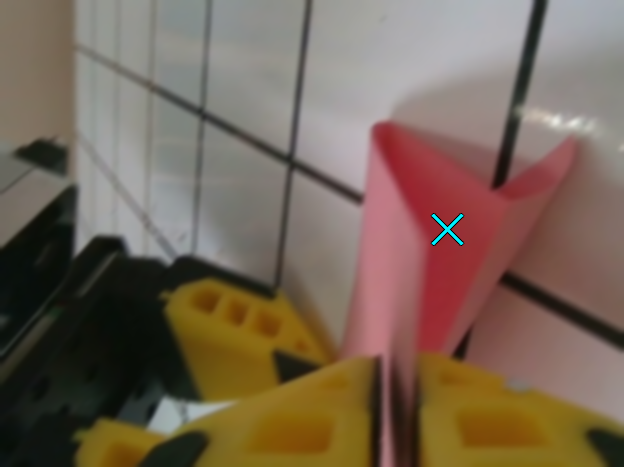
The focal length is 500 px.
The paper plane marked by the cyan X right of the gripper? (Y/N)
Y
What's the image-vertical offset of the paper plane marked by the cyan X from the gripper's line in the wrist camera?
The gripper-frame vertical offset from the gripper line to the paper plane marked by the cyan X comes out to 0.007 m up.
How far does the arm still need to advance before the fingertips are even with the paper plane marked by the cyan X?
Measured along the approach axis, the fingertips are short of the paper plane marked by the cyan X by 0.044 m.
